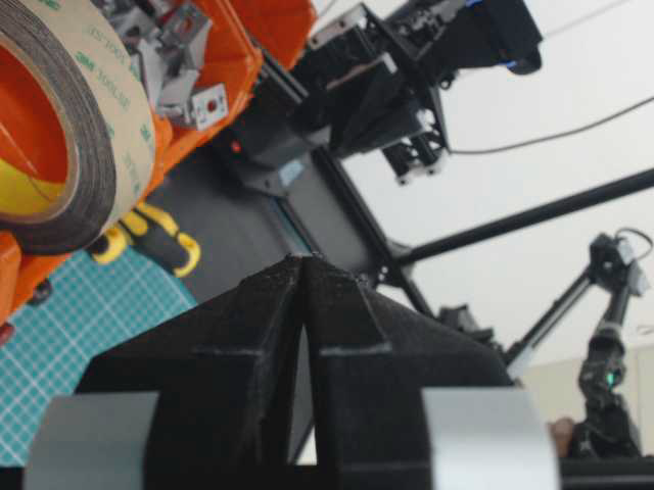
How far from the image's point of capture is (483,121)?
1940 millimetres

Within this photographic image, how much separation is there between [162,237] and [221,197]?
1.144 feet

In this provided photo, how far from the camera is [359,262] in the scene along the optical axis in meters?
0.964

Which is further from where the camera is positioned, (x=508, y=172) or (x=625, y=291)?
(x=508, y=172)

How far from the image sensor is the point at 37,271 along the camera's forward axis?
0.935 feet

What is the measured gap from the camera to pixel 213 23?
14.29 inches

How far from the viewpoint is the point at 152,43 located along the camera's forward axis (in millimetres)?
347

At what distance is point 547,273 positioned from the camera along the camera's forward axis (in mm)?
2162

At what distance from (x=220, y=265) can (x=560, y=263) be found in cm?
166.8

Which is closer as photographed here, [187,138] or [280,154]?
[187,138]

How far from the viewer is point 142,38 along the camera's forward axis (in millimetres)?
317

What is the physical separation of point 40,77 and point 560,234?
204.4 cm

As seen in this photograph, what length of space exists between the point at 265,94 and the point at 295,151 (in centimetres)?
38.2

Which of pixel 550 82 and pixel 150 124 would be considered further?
pixel 550 82

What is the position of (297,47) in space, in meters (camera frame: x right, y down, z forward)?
(-0.012, -0.137, 0.460)

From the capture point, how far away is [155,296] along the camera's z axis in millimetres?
150

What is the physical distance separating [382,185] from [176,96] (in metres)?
1.804

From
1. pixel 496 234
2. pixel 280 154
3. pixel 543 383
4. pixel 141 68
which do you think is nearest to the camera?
pixel 543 383

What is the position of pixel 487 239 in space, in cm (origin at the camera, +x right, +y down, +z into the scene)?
(24.8, -0.2, 93.0)

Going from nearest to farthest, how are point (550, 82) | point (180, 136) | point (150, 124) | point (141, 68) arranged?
1. point (150, 124)
2. point (141, 68)
3. point (180, 136)
4. point (550, 82)

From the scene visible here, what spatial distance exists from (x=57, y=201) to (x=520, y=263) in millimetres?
2073

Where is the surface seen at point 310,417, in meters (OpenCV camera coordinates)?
(-0.005, 0.212, 0.780)

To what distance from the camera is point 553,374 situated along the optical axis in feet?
0.327
